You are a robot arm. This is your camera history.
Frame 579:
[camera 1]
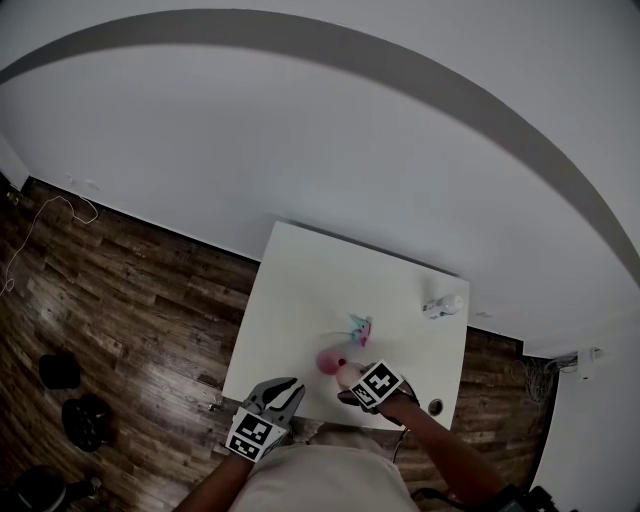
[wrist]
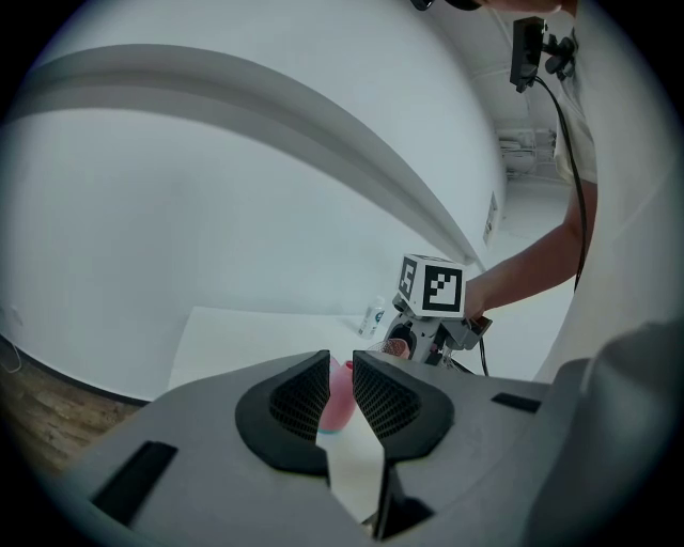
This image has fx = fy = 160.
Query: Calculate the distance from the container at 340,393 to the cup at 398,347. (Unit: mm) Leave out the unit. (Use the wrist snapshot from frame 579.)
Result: 122
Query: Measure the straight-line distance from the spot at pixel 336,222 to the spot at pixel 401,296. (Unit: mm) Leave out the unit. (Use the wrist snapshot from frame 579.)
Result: 509
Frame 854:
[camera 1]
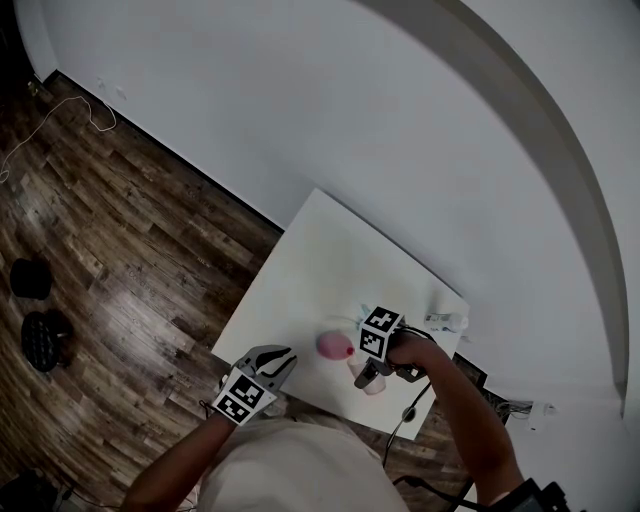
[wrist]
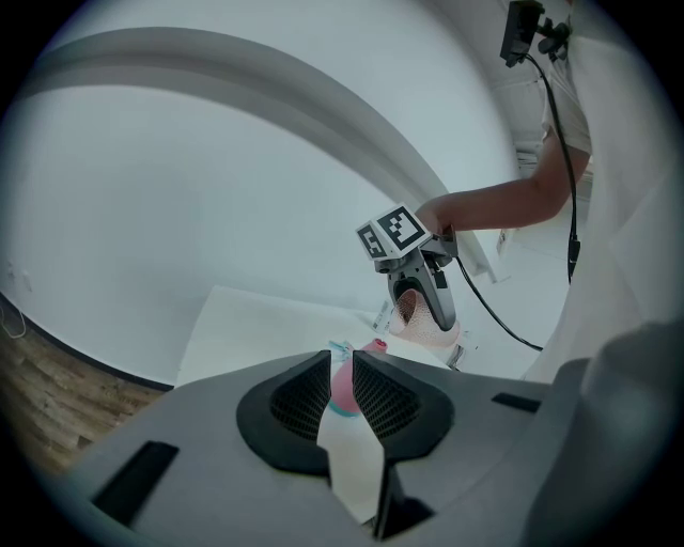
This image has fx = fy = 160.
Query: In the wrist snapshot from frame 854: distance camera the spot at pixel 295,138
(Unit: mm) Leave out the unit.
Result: 453
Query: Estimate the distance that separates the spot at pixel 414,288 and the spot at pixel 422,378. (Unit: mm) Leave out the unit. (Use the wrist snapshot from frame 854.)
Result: 198
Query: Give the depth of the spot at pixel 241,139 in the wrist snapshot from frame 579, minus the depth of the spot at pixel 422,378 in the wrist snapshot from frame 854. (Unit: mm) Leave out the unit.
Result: 308
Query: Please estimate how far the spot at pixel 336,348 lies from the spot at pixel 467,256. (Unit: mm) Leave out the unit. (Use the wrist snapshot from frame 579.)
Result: 1849
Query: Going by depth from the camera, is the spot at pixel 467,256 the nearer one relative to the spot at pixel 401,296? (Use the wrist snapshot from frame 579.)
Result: no
